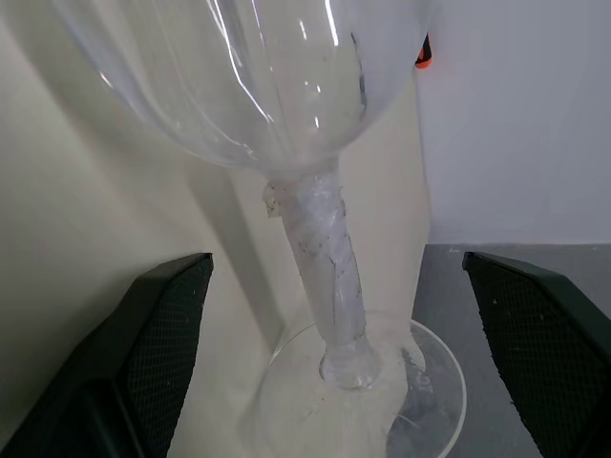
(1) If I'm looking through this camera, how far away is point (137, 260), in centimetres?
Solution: Close to 8.9 cm.
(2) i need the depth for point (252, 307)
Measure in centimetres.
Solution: It's about 13.1 cm away.
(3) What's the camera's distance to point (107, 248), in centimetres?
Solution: I'd say 8.2 cm.
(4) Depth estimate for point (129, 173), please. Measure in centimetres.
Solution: The camera is 8.6 cm from point (129, 173).
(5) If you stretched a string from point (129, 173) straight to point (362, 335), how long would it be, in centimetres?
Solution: I get 7.7 cm.
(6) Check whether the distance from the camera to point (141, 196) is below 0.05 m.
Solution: no
